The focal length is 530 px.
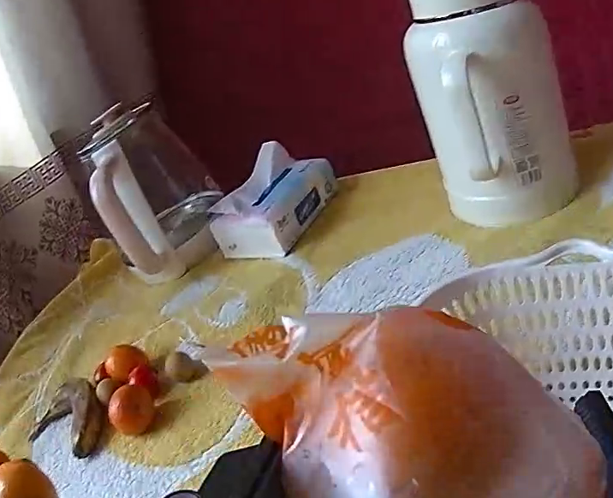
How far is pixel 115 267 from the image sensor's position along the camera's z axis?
704 millimetres

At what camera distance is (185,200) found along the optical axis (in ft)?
2.06

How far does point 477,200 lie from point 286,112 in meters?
0.76

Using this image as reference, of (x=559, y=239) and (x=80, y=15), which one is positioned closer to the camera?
(x=559, y=239)

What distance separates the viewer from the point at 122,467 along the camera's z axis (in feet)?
1.21

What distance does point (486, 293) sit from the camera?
0.854ft

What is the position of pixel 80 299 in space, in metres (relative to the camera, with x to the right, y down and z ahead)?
(-0.315, 0.064, 0.676)

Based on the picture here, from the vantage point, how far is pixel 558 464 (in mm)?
78

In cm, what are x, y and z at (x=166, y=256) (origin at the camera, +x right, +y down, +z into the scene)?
(-15.7, 0.7, 57.3)

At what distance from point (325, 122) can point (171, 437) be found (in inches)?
32.48

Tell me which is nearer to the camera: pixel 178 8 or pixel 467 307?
pixel 467 307

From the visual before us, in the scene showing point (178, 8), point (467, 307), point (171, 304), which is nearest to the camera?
point (467, 307)

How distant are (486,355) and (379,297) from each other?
306 millimetres

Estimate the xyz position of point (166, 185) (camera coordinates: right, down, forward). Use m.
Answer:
(-0.168, -0.074, 0.606)

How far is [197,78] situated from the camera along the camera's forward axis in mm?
1202

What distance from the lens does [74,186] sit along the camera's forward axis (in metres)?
0.97

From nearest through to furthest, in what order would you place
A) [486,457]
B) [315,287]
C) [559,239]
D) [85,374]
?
[486,457]
[559,239]
[315,287]
[85,374]

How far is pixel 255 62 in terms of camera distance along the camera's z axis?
1.11 meters

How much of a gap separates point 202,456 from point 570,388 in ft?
0.80

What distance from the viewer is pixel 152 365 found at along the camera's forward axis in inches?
18.24

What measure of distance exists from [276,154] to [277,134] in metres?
0.57

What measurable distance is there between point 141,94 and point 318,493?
124.8 cm

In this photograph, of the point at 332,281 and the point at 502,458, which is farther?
the point at 332,281
